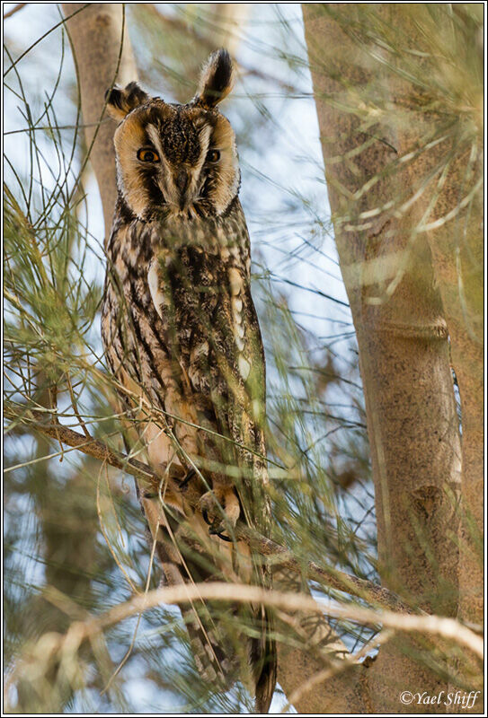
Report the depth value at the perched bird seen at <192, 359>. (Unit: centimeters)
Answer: 74.9
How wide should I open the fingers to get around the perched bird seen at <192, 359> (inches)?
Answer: 3.7
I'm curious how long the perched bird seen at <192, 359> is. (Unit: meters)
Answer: 0.376
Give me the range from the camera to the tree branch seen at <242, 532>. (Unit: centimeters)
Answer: 67.1
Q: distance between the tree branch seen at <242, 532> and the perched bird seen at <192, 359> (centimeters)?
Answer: 12.8
